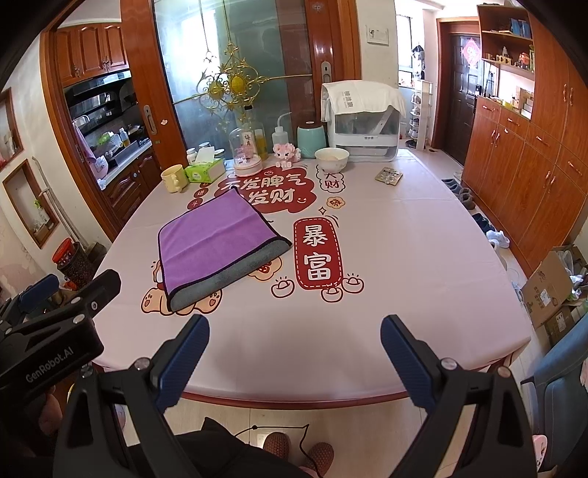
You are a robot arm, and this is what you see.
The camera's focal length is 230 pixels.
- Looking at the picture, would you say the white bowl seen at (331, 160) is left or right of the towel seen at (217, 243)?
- right
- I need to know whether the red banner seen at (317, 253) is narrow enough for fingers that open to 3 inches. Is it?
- no
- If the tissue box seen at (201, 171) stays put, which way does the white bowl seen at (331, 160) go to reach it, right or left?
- left
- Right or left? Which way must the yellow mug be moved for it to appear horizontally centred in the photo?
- right
